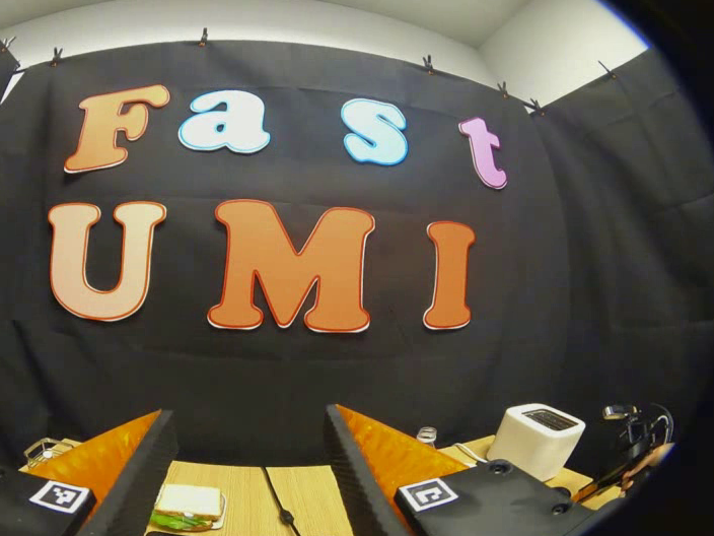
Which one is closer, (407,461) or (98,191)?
(407,461)

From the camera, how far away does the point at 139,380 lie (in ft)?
1.815

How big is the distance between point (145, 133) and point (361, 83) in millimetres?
660

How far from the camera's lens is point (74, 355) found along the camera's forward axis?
1.644ft

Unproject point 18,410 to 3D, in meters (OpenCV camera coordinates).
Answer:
(-0.774, 0.433, 0.386)

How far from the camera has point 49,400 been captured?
47.1 cm

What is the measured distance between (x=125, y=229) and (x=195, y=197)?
18.0cm

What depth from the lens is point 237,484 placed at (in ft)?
1.603

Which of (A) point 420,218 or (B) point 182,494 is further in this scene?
(A) point 420,218

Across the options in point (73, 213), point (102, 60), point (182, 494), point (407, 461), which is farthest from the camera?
point (102, 60)

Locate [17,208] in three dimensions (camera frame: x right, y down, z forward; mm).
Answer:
(-808, -178, 453)

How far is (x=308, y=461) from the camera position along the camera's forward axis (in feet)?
2.178

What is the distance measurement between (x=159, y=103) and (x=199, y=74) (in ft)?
0.581

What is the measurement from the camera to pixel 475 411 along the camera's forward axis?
802mm

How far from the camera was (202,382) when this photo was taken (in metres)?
0.601

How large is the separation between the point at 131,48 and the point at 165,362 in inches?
45.94

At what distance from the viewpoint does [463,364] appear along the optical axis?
791 millimetres

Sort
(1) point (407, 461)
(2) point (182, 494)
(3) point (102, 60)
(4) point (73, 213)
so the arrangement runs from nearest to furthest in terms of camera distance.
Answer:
1. (1) point (407, 461)
2. (2) point (182, 494)
3. (4) point (73, 213)
4. (3) point (102, 60)

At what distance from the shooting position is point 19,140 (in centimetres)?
45.6

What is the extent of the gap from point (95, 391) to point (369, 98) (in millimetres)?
1147

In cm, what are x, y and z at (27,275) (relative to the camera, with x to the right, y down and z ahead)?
(-75.0, 2.4, 46.3)

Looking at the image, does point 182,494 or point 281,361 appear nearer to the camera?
point 182,494

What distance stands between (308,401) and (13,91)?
142.4 centimetres
